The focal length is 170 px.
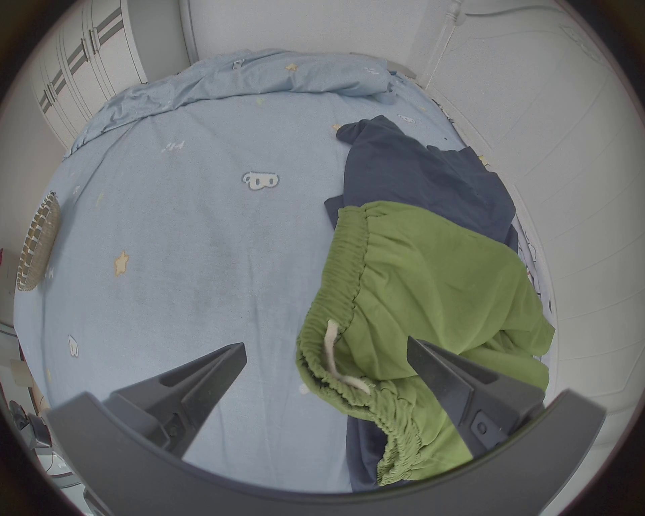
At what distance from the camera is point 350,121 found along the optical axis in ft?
0.991

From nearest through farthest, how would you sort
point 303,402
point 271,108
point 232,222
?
1. point 303,402
2. point 232,222
3. point 271,108

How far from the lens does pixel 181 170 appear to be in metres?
0.217

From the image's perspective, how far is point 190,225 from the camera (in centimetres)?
18.8

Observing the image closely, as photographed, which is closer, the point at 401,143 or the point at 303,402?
the point at 303,402

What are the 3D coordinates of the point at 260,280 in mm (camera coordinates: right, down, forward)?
(-64, 23, 175)

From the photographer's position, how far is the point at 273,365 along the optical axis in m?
0.147

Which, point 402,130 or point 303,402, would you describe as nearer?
point 303,402

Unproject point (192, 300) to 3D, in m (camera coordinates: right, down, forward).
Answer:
(-0.139, 0.046, 0.158)

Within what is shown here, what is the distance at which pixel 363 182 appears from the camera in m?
0.224

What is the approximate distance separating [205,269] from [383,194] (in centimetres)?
23.7

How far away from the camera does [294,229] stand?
0.201 metres

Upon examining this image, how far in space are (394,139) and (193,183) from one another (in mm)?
320

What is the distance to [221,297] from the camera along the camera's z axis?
0.537 feet

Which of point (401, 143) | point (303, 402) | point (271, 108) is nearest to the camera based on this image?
point (303, 402)

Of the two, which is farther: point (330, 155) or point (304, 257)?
point (330, 155)

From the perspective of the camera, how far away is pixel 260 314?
16.3cm

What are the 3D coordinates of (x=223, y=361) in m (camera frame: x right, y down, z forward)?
(-0.045, 0.047, 0.065)

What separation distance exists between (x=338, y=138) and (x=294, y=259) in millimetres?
232

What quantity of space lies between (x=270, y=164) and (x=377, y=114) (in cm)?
31.1

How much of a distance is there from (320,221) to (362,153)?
5.34 inches

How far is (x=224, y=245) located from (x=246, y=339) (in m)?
0.106

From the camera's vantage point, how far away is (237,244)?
0.610 ft
